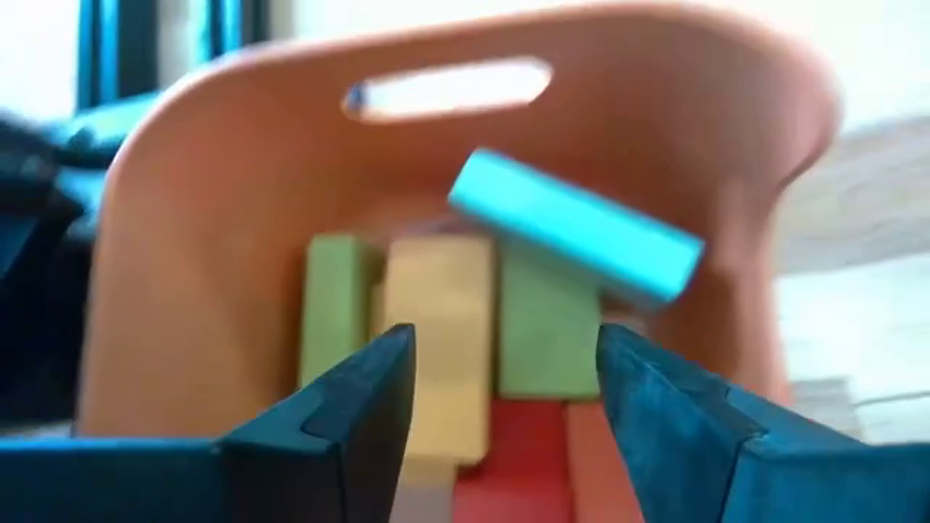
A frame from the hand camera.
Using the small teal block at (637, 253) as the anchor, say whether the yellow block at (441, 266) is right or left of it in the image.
left
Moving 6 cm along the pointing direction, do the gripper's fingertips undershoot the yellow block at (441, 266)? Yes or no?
no
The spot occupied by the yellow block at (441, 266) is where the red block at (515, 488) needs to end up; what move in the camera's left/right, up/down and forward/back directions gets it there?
left by 2.1 cm, up by 6.2 cm, forward by 0.7 cm
